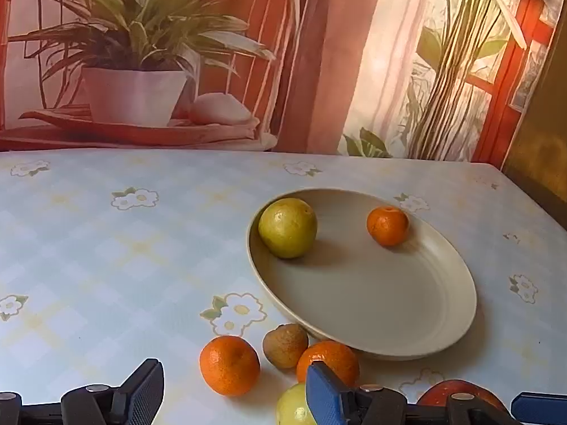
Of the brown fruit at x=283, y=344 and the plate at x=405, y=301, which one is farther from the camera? plate
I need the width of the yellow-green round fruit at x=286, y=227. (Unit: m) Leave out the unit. 0.046
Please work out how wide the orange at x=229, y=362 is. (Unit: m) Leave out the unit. 0.035
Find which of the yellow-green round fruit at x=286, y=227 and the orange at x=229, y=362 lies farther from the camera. yellow-green round fruit
